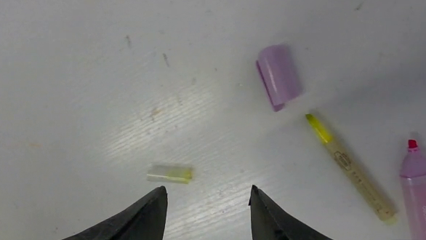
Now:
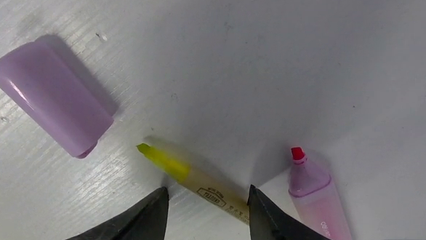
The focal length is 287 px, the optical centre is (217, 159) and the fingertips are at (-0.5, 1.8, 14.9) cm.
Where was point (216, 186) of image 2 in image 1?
[347, 154]
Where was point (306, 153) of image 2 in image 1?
[419, 145]
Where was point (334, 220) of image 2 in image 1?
out of view
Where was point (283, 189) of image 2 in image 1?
[396, 168]
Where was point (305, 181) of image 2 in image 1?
[414, 166]
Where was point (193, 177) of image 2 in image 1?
[333, 144]
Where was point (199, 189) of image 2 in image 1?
[336, 152]
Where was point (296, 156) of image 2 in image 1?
[411, 145]
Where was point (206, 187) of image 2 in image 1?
[342, 152]
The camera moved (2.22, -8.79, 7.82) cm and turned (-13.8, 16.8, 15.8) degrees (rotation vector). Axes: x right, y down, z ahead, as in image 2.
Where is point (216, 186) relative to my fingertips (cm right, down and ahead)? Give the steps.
Match in image 1: (347, 154)
Lens distortion: small
Corrected for the turn = (347, 154) rotated by (13.8, -16.8, -15.8) degrees = (244, 64)
Parallax in y = 64 − 186 = -122 px
Pixels from centre = 64 − 159 = -95 px
Depth = (focal length × move down − pixels from centre × move ahead) / parallax = (287 × (-8.79) − (-95) × 7.82) / (-122) = (-2522.73 − (-742.9)) / (-122) = -1779.83 / (-122) = 14.6 cm
Right of the camera = (x − centre x) × depth / focal length = (216 − 217) × 14.6 / 287 = -0.1 cm
Down from the camera = (y − centre y) × depth / focal length = (186 − 159) × 14.6 / 287 = 1.4 cm
From the fingertips = (right, down, depth) − fingertips = (-0.1, 1.4, 14.6) − (-0.5, 1.8, 14.9) = (0.4, -0.4, -0.3) cm
Would closing now pinch that exact spot? yes
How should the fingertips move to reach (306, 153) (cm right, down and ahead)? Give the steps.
Match in image 1: (419, 145)
Lens distortion: small
Corrected for the turn = (419, 145) rotated by (13.8, -16.8, -15.8) degrees = (301, 41)
Parallax in y = 41 − 153 = -112 px
Pixels from centre = 41 − 159 = -118 px
Depth = (focal length × move down − pixels from centre × move ahead) / parallax = (287 × (-8.79) − (-118) × 7.82) / (-112) = (-2522.73 − (-922.76)) / (-112) = -1599.97 / (-112) = 14.3 cm
Right of the camera = (x − centre x) × depth / focal length = (306 − 217) × 14.3 / 287 = 4.4 cm
Down from the camera = (y − centre y) × depth / focal length = (153 − 159) × 14.3 / 287 = -0.3 cm
From the fingertips = (right, down, depth) − fingertips = (4.4, -0.3, 14.3) − (-0.5, 1.8, 14.9) = (4.9, -2.1, -0.6) cm
Would closing now pinch that exact spot? no
